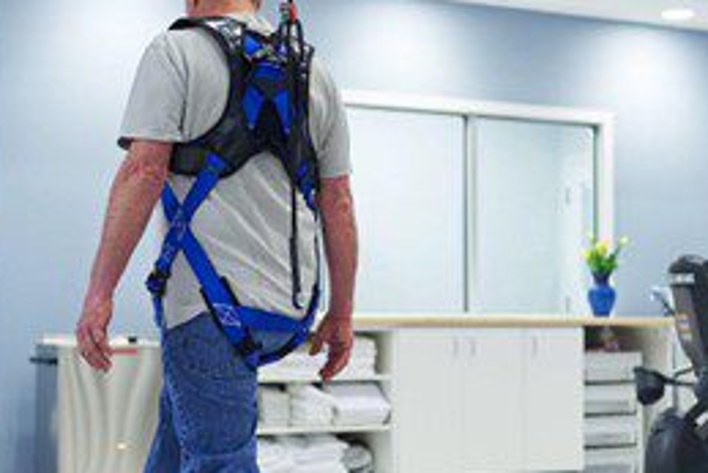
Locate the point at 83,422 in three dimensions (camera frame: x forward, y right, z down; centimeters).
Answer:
(732, -127, 88)

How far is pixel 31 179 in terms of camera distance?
8116mm

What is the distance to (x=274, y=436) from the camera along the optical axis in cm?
788

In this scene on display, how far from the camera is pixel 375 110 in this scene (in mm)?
9020

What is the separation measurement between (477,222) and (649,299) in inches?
50.2

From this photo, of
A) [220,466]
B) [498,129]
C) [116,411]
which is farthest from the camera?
[498,129]

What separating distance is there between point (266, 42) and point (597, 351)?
6.17 meters

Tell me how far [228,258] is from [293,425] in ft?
15.8

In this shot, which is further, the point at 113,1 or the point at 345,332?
the point at 113,1

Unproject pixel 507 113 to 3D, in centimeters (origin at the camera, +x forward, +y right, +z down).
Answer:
(935, 93, -75)

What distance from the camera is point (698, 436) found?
5.37 m

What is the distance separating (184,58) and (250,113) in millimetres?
167

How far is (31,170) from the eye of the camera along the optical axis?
320 inches

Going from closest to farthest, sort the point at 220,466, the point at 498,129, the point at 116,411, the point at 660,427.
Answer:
the point at 220,466
the point at 660,427
the point at 116,411
the point at 498,129

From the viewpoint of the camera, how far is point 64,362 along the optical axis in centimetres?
731

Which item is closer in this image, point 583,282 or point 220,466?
point 220,466

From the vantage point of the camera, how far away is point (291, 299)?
3138mm

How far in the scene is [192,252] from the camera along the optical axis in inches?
121

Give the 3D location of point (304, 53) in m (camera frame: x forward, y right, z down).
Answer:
(3.22, -0.10, -0.38)

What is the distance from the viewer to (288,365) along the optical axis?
25.6 feet

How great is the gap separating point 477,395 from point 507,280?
123 centimetres

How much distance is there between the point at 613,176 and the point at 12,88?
3724 millimetres
